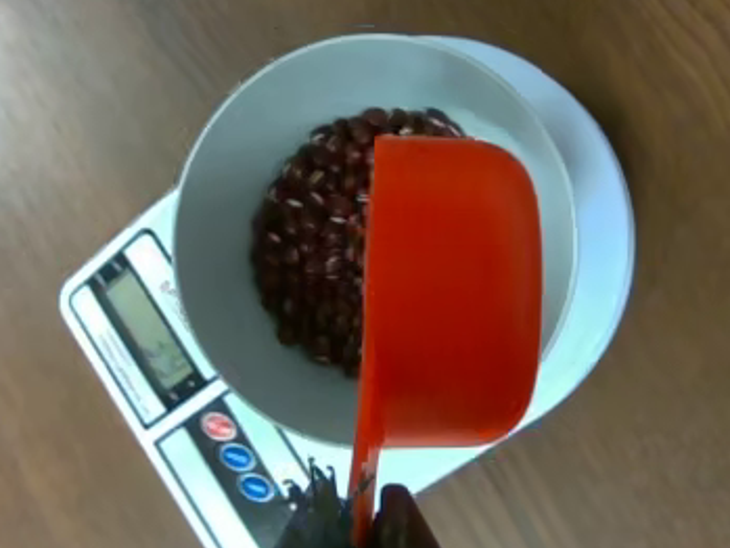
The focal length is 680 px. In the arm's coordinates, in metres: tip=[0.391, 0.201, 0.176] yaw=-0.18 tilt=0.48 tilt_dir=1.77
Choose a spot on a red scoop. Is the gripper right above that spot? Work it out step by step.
Red scoop: pixel (450, 291)
Going straight down, the gripper lands at: (455, 359)
Offset right in the picture ≈ 0.011 m
Offset up in the picture ≈ 0.031 m
Picture right, in the arm's axes = (cos(yaw), sin(yaw)) = (cos(-0.18), sin(-0.18)) = (0.984, -0.179)
Picture up, in the arm's axes = (-sin(yaw), cos(yaw)) = (0.179, 0.984)
Move = offset right × picture right + offset up × picture up = 0.011 × (0.984, -0.179) + 0.031 × (0.179, 0.984) = (0.016, 0.029) m
New position = tip + move = (0.391, 0.201) + (0.016, 0.029) = (0.407, 0.230) m
Length of the move = √(0.016² + 0.029²) = 0.033 m
Lined up (within 0.02 m)? 0.033 ≥ 0.02, so no
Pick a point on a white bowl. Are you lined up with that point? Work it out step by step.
White bowl: pixel (218, 187)
Going straight down, the gripper lands at: (455, 359)
Offset right in the picture ≈ -0.072 m
Offset up in the picture ≈ 0.063 m
Picture right, in the arm's axes = (cos(yaw), sin(yaw)) = (cos(-0.18), sin(-0.18)) = (0.984, -0.179)
Picture up, in the arm's axes = (-sin(yaw), cos(yaw)) = (0.179, 0.984)
Move = offset right × picture right + offset up × picture up = -0.072 × (0.984, -0.179) + 0.063 × (0.179, 0.984) = (-0.060, 0.075) m
New position = tip + move = (0.391, 0.201) + (-0.060, 0.075) = (0.331, 0.276) m
Length of the move = √((-0.060)² + 0.075²) = 0.096 m
Lined up (within 0.02 m)? 0.096 ≥ 0.02, so no
